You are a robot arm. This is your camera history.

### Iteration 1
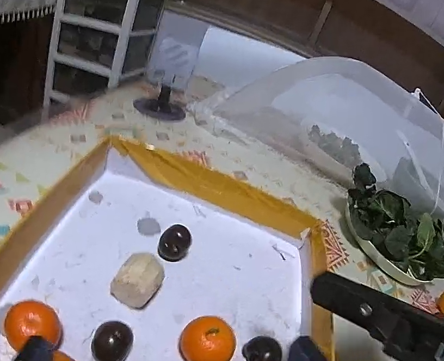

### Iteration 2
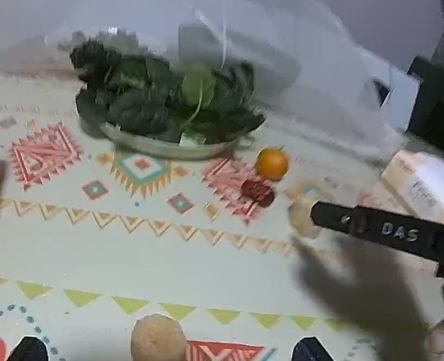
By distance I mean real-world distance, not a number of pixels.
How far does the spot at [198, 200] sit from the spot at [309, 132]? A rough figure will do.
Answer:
approx. 247 mm
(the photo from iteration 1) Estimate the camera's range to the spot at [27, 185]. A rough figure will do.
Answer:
approx. 279 mm
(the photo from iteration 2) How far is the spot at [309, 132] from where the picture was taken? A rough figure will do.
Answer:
approx. 466 mm
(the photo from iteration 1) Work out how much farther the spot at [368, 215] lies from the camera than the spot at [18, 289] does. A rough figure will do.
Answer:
approx. 237 mm
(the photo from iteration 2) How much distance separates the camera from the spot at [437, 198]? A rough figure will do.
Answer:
approx. 384 mm
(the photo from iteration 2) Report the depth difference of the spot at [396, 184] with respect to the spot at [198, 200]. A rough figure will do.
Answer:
approx. 153 mm
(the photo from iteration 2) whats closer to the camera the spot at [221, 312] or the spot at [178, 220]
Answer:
the spot at [221, 312]
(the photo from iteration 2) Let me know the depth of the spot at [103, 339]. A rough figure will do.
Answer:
approx. 164 mm
